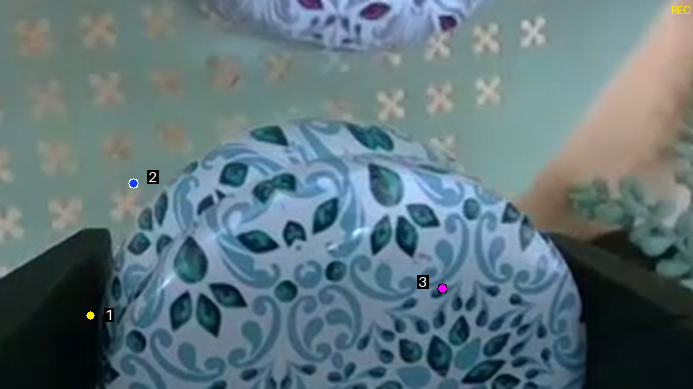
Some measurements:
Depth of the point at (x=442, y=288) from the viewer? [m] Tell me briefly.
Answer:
Estimated at 0.083 m.
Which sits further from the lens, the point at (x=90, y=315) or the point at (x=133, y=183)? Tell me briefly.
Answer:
The point at (x=133, y=183), I'd say.
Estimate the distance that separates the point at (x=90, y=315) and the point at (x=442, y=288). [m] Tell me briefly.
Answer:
0.045 m
